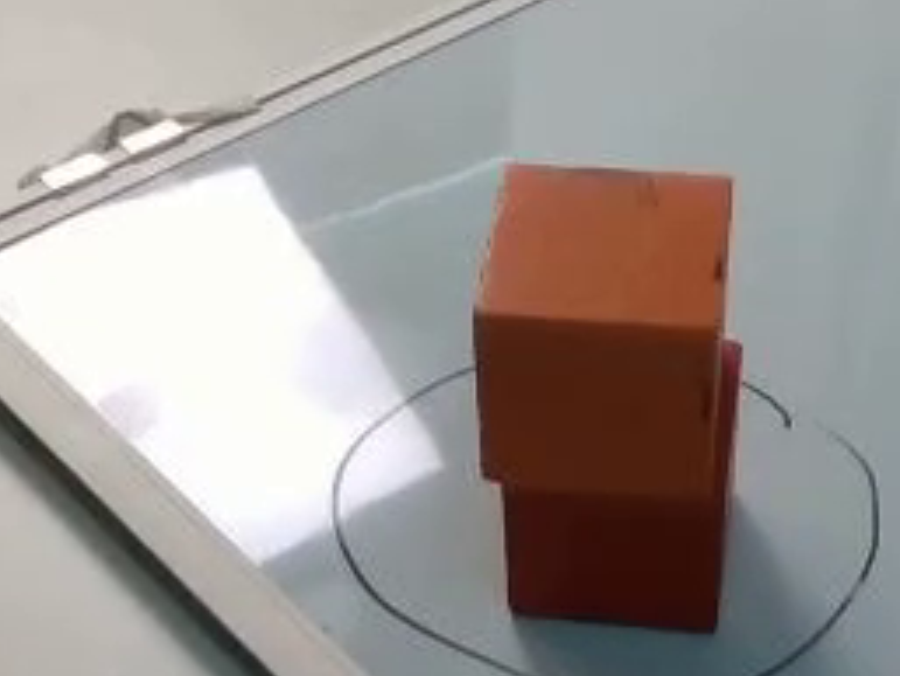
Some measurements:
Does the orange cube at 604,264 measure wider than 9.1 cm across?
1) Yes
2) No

2

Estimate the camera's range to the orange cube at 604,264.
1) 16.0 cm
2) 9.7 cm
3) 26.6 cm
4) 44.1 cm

4

